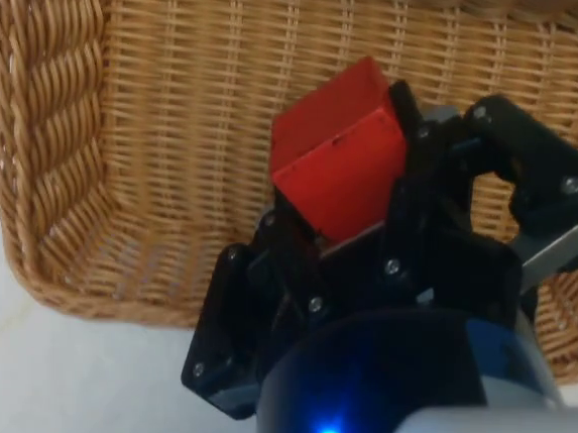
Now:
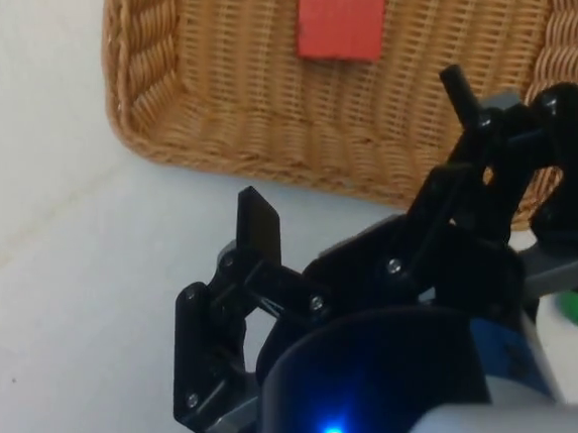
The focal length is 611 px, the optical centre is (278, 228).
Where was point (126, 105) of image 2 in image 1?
[31, 246]
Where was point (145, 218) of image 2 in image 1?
[75, 360]
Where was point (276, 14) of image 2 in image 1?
[236, 108]
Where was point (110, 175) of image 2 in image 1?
[24, 310]
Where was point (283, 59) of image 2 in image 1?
[248, 164]
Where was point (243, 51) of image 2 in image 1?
[194, 156]
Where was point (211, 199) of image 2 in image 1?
[160, 333]
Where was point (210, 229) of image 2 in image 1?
[160, 370]
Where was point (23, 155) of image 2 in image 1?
out of view
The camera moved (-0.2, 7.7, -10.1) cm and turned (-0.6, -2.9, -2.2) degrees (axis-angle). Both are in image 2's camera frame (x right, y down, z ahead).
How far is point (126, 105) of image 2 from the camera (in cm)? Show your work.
In image 1: (31, 246)
Lens distortion: small
Without the rotation = (31, 246) rotated by (0.6, 2.9, 2.2) degrees = (66, 231)
Shift in y = 231 − 105 = 126 px
Pixels from centre = 231 − 228 = 3 px
Depth = (focal length × move down − pixels from centre × move ahead) ÷ shift = (611 × 7.7 − 3 × (-10.1)) ÷ 126 = (4704.7 − (-30.3)) ÷ 126 = 4735 ÷ 126 = 37.6 cm
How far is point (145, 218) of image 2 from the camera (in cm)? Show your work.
In image 1: (75, 360)
Lens distortion: small
Without the rotation = (75, 360) rotated by (0.6, 2.9, 2.2) degrees = (105, 344)
Shift in y = 344 − 218 = 126 px
Pixels from centre = 344 − 228 = 116 px
Depth = (focal length × move down − pixels from centre × move ahead) ÷ shift = (611 × 7.7 − 116 × (-10.1)) ÷ 126 = (4704.7 − (-1171.6)) ÷ 126 = 5876.3 ÷ 126 = 46.6 cm
